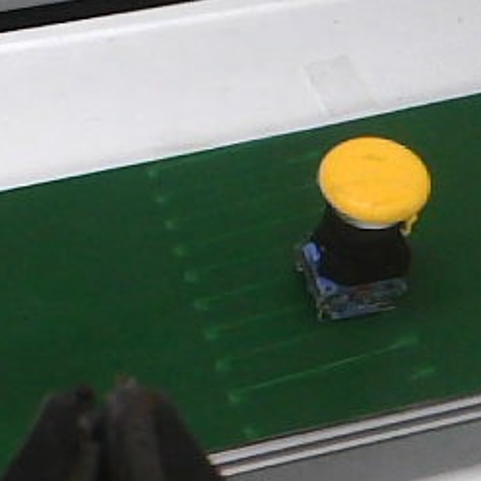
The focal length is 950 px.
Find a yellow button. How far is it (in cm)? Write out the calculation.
Pixel: (375, 181)
Endpoints: (318, 179), (429, 183)
Size in pixels = √((429 − 318)² + (183 − 179)²) = 111 px
Actual size ≈ 3.7 cm
Distance from the camera = focal length × actual size / size in pixels = 950 × 3.7 / 111 = 31.7 cm
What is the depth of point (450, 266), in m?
0.39
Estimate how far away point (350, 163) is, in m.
0.34
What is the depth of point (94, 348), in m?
0.38
